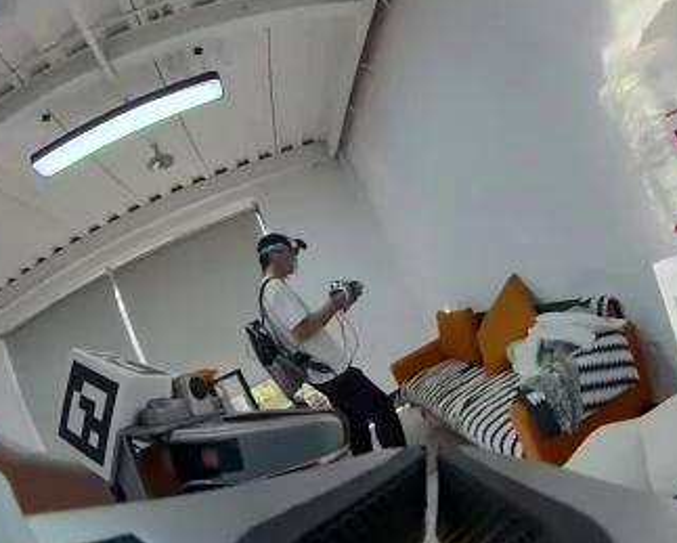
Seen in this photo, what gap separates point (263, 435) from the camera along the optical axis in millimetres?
179

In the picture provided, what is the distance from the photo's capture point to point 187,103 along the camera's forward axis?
1.722 metres

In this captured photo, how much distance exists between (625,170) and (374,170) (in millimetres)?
2253

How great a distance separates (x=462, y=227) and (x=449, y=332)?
30.95 inches

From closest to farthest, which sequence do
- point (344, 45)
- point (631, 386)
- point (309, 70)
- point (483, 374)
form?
point (631, 386), point (483, 374), point (344, 45), point (309, 70)

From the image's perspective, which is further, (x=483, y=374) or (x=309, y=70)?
(x=309, y=70)

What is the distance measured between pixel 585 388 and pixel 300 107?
2.925 meters

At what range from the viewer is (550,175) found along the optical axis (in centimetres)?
109.2

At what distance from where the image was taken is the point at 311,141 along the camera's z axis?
132.57 inches

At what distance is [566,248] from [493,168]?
1.822 ft

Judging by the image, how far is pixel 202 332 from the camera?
316.2 cm

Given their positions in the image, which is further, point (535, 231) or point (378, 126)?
point (378, 126)

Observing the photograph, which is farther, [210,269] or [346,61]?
[210,269]

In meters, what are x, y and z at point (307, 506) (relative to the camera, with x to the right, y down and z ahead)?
(-0.011, 0.055, 0.067)

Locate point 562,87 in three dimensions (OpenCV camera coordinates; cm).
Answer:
(77.6, -71.5, 88.0)

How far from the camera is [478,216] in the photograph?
166.8 cm

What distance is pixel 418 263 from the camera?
2.678 m

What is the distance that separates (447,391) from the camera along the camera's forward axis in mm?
1676

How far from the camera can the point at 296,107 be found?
2723 mm

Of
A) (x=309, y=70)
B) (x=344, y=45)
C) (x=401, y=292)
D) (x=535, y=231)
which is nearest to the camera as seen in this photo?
(x=535, y=231)

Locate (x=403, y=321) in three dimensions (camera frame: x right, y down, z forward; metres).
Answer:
(0.644, 0.515, 3.146)

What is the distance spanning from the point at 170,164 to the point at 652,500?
8.579ft

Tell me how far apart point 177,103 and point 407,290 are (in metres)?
2.484
